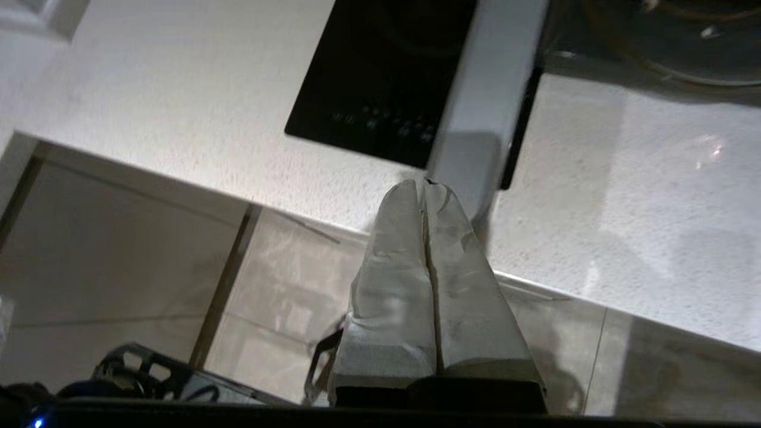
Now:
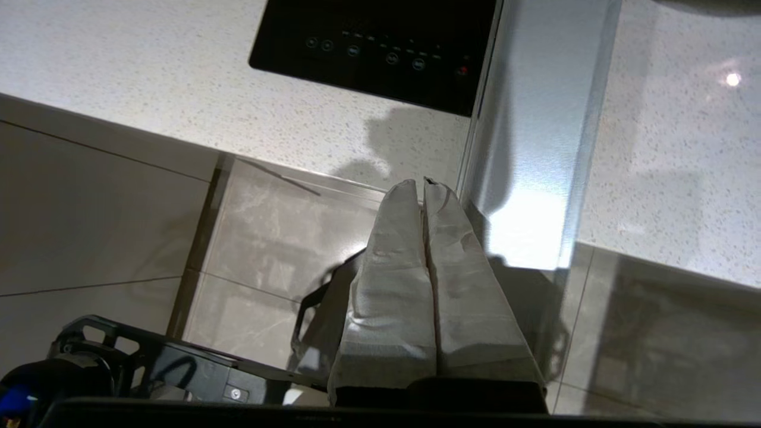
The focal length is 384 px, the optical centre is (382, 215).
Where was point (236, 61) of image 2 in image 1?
[275, 130]
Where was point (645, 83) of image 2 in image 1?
[621, 157]
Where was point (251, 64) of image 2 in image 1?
[286, 132]
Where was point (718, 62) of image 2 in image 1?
[687, 141]
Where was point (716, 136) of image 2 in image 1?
[686, 204]
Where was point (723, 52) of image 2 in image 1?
[687, 133]
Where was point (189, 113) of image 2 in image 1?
[233, 171]
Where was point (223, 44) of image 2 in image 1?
[264, 116]
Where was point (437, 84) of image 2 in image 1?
hidden
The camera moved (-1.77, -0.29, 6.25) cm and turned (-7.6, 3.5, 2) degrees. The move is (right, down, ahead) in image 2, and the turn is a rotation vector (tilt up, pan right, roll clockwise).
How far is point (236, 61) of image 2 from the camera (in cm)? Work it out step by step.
In image 1: (275, 130)
Lens distortion: small
Corrected for the turn = (275, 130) rotated by (7.6, -3.5, -2) degrees = (240, 77)
Disparity in y = 77 − 61 = 16 px
Pixels from centre = 77 − 215 = -138 px
Depth = (focal length × move down − pixels from centre × move ahead) / disparity = (384 × (-0.29) − (-138) × 6.25) / 16 = (-111.36 − (-862.5)) / 16 = 751.14 / 16 = 46.9 cm
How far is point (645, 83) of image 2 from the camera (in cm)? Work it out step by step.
In image 1: (621, 157)
Lens distortion: small
Corrected for the turn = (621, 157) rotated by (7.6, -3.5, -2) degrees = (593, 99)
Disparity in x = 593 − 645 = -52 px
Pixels from centre = 593 − 382 = 211 px
Depth = (focal length × move right − pixels from centre × move ahead) / disparity = (384 × (-1.77) − 211 × 6.25) / (-52) = (-679.68 − 1318.75) / (-52) = -1998.43 / (-52) = 38.4 cm
